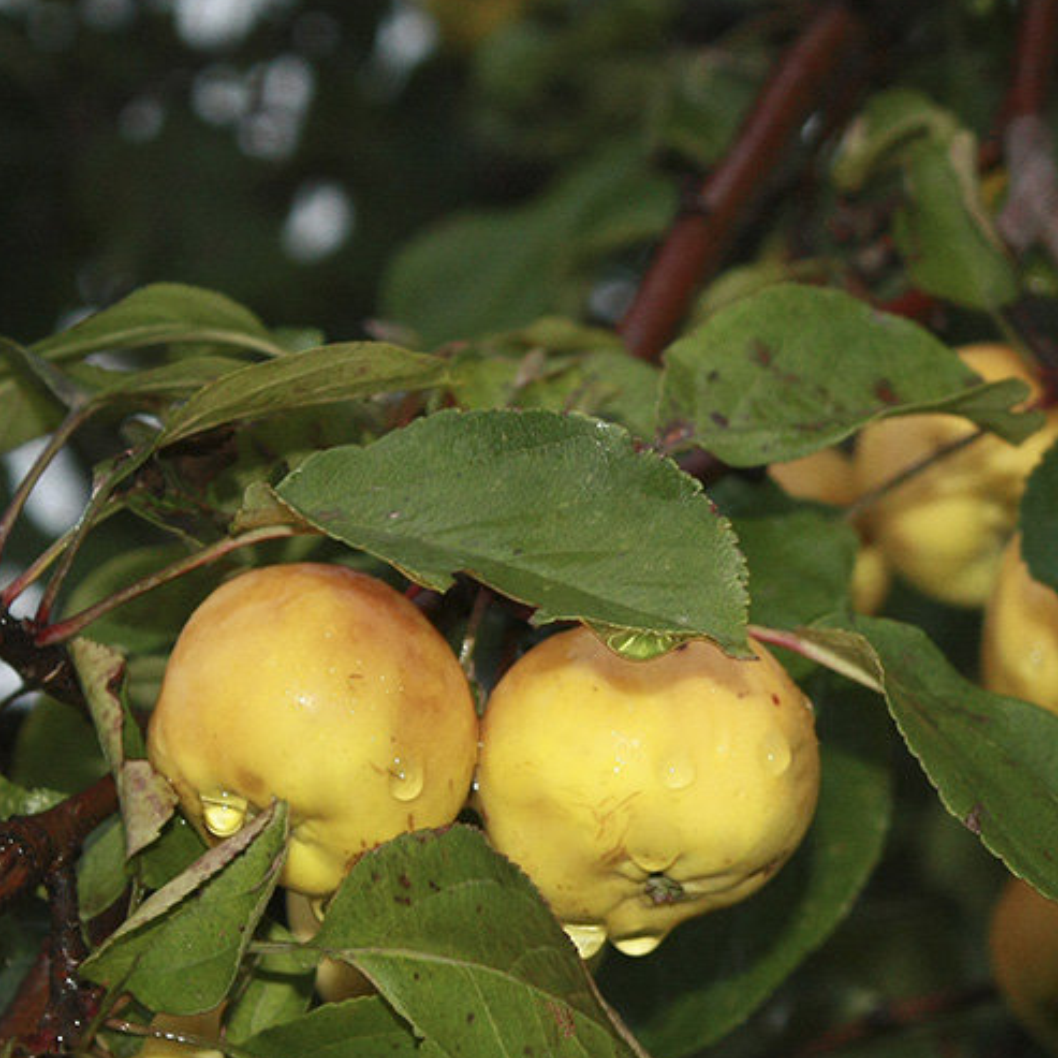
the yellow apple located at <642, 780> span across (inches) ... 1.6
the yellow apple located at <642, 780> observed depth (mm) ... 364
